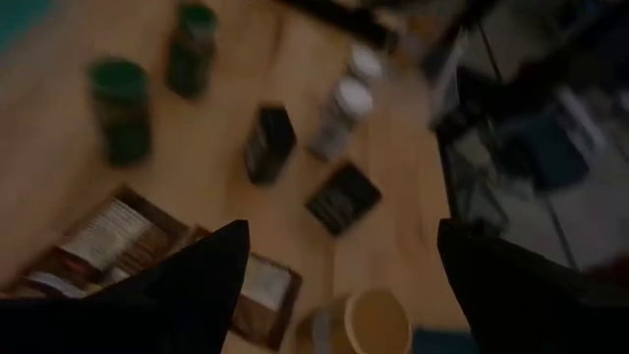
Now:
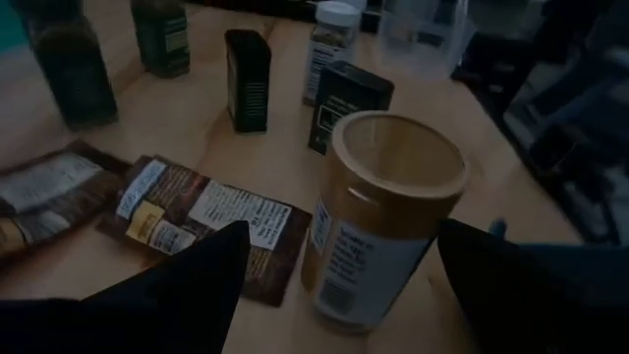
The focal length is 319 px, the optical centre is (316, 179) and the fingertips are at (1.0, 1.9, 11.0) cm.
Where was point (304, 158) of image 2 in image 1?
[301, 217]
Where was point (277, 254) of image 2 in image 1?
[278, 313]
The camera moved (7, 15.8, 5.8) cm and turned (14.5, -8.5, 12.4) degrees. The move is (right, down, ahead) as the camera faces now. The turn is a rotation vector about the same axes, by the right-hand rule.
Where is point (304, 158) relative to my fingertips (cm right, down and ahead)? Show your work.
Same point in image 1: (301, 217)
Lens distortion: small
Corrected for the turn = (301, 217) rotated by (-14.5, 8.5, -12.4) degrees = (367, 301)
Disparity in y = 301 − 158 = 143 px
Pixels from centre = 301 − 179 = 122 px
Depth = (focal length × move down − pixels from centre × move ahead) / disparity = (319 × 15.8 − 122 × 5.8) / 143 = (5040.2 − 707.6) / 143 = 4332.6 / 143 = 30.3 cm
Right of the camera = (x − centre x) × depth / focal length = (304 − 316) × 30.3 / 319 = -1.1 cm
Down from the camera = (y − centre y) × depth / focal length = (158 − 179) × 30.3 / 319 = -2.0 cm
From the fingertips = (right, down, depth) − fingertips = (-1.1, -2.0, 30.3) − (1.0, 1.9, 11.0) = (-2.1, -3.9, 19.3) cm
Between the fingers? no
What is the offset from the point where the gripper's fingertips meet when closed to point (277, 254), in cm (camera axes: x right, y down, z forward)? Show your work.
Same point in image 1: (278, 313)
Lens distortion: small
Corrected for the turn = (278, 313) rotated by (-14.5, 8.5, -12.4) degrees = (367, 422)
Disparity in y = 422 − 254 = 168 px
Pixels from centre = 422 − 179 = 243 px
Depth = (focal length × move down − pixels from centre × move ahead) / disparity = (319 × 15.8 − 243 × 5.8) / 168 = (5040.2 − 1409.4) / 168 = 3630.8 / 168 = 21.6 cm
Right of the camera = (x − centre x) × depth / focal length = (277 − 316) × 21.6 / 319 = -2.6 cm
Down from the camera = (y − centre y) × depth / focal length = (254 − 179) × 21.6 / 319 = 5.1 cm
From the fingertips = (right, down, depth) − fingertips = (-2.6, 5.1, 21.6) − (1.0, 1.9, 11.0) = (-3.6, 3.2, 10.6) cm
Between the fingers? no
